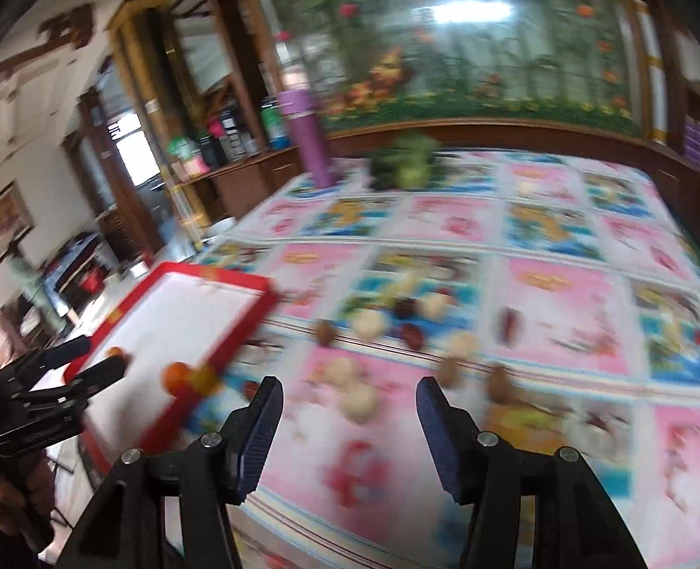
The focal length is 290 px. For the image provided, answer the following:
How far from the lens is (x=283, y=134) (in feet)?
4.632

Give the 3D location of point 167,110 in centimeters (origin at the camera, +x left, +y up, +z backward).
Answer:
(130.5, 128.6, -153.1)

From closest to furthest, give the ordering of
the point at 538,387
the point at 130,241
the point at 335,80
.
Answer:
1. the point at 538,387
2. the point at 335,80
3. the point at 130,241

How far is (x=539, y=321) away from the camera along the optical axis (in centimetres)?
20.1

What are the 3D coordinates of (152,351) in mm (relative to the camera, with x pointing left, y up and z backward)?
(234, -75, -282)

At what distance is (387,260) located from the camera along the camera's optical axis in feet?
1.046

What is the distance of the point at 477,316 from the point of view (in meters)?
0.224

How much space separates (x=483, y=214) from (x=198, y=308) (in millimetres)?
384

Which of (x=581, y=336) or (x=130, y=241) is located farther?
(x=130, y=241)

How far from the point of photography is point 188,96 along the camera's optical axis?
162.9cm

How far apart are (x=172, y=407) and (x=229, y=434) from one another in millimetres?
174

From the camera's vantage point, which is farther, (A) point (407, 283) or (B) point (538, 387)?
(A) point (407, 283)

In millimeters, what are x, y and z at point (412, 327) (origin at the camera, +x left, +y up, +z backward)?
(-51, -35, -233)

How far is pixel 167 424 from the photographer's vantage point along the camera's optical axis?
189 mm

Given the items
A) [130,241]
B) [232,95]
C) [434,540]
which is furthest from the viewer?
[130,241]

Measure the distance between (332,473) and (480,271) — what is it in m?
0.220

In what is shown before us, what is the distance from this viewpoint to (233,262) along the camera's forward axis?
420 millimetres

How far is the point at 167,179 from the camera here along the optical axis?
178.4 cm

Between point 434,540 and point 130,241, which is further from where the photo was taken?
point 130,241

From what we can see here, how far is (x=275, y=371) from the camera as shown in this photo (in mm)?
233

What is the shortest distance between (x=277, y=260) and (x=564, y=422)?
36.3 centimetres

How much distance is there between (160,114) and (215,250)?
6.318 ft

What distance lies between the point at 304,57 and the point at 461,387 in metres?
1.603
